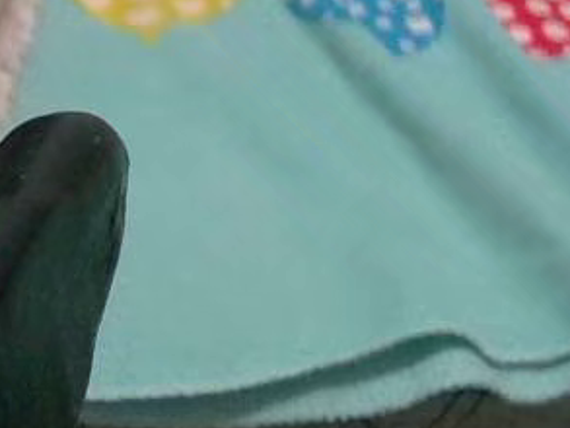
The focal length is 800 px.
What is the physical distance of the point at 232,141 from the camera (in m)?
0.39

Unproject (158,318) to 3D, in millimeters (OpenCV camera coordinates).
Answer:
(-47, 38, 302)

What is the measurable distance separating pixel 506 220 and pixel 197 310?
0.15m

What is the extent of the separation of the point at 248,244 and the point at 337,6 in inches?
8.25

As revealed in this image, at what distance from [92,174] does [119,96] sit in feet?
1.06

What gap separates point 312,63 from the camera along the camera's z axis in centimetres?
44.2

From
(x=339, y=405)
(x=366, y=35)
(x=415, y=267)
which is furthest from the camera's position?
(x=366, y=35)

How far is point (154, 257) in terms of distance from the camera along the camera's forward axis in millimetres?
323

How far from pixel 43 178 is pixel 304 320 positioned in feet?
0.76

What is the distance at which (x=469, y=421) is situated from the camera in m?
0.30

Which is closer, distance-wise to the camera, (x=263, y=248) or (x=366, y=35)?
(x=263, y=248)

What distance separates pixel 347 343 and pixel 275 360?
29mm

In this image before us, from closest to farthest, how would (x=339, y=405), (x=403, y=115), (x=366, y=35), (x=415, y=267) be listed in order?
(x=339, y=405)
(x=415, y=267)
(x=403, y=115)
(x=366, y=35)

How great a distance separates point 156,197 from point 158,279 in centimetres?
4.8

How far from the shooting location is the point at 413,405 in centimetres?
29.5

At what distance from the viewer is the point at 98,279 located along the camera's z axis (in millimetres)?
93

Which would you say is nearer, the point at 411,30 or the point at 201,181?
the point at 201,181

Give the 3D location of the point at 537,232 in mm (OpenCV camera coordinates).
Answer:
(115, 8, 353)

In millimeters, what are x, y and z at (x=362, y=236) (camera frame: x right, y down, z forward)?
(34, 9, 345)

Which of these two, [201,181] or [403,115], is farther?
[403,115]

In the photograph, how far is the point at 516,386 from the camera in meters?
0.29

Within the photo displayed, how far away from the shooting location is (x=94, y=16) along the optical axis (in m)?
0.45

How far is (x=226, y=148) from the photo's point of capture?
14.96 inches
